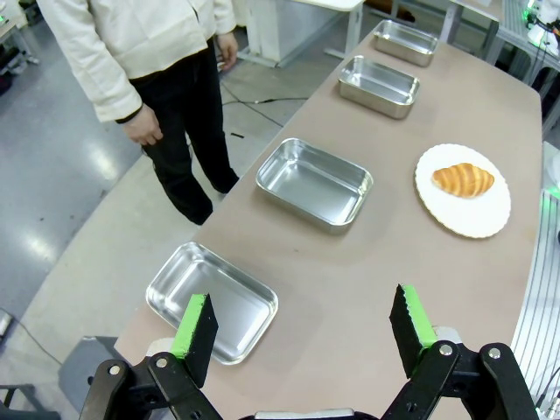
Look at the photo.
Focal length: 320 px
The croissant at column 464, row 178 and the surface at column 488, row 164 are 12.2cm apart.
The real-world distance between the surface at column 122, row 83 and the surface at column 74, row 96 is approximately 231.4cm.
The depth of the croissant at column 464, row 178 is 54.4cm.
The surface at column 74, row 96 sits 225.5cm from the camera.
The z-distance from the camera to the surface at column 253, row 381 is 43.3cm.
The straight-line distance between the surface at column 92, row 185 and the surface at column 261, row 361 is 180.9cm.
